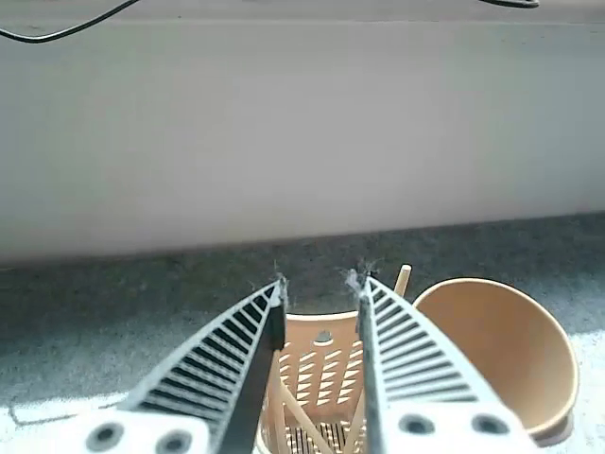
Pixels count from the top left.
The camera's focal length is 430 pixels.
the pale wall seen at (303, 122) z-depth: 13.8 in
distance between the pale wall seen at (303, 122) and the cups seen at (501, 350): 8.7 in
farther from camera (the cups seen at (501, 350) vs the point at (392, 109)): The point at (392, 109)
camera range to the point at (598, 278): 17.7 in
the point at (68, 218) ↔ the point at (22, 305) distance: 3.7 in
